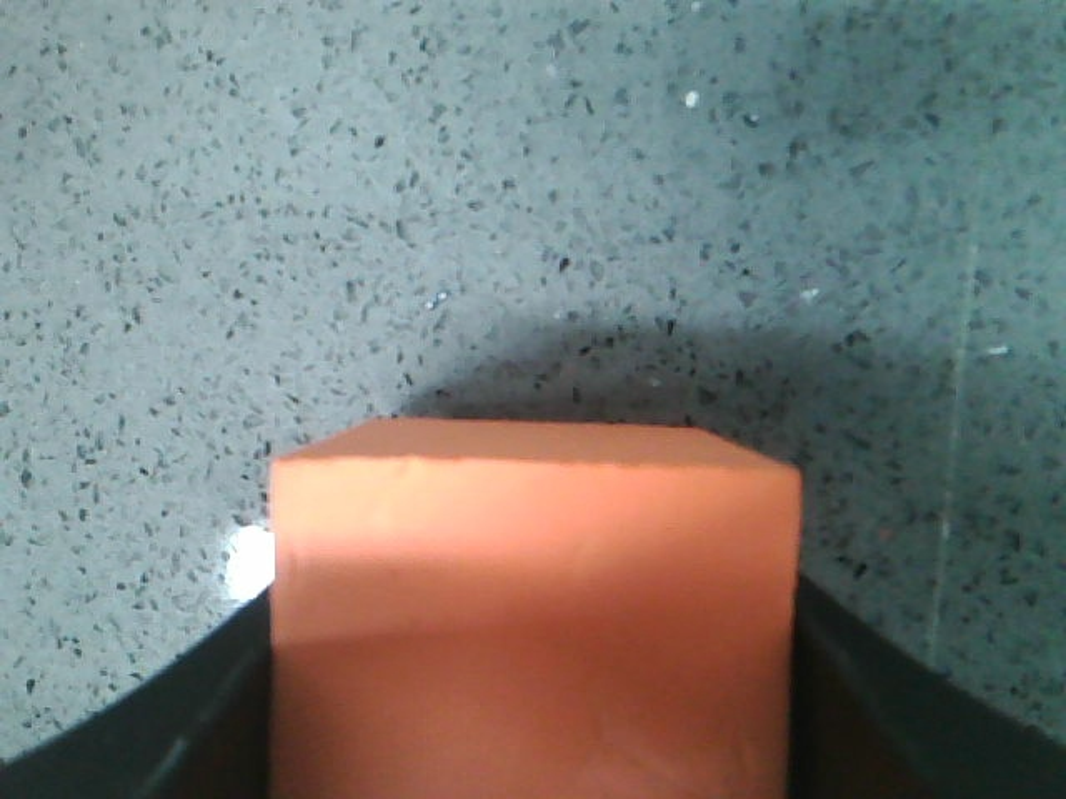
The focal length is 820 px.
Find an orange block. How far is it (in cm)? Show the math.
Location: (523, 608)
Endpoints: (272, 609), (792, 609)
Size in pixels = 792 - 272 = 520 px
Physical size ≈ 5.7 cm
Distance = focal length * physical size / size in pixels = 820 * 5.7 / 520 = 9.0 cm
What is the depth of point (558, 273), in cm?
15.4
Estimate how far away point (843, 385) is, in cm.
14.7
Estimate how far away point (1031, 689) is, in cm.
14.3
